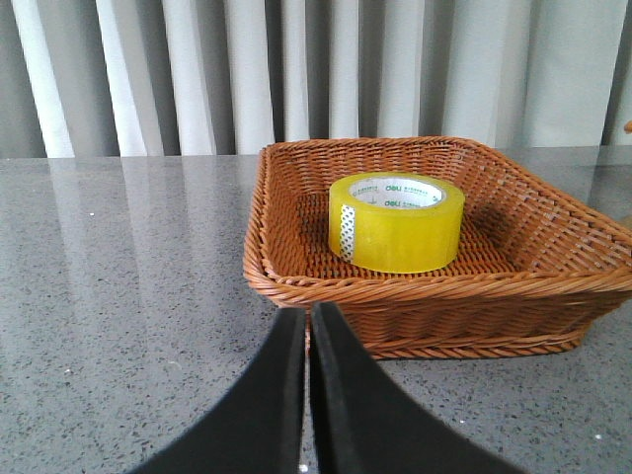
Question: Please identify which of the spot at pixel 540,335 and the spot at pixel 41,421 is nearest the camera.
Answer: the spot at pixel 41,421

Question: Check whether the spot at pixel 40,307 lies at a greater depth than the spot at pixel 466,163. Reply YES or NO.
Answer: NO

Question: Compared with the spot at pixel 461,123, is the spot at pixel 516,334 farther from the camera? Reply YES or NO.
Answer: NO

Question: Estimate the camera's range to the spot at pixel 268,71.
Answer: ~728mm

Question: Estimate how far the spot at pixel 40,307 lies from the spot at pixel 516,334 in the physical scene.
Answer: ~332mm

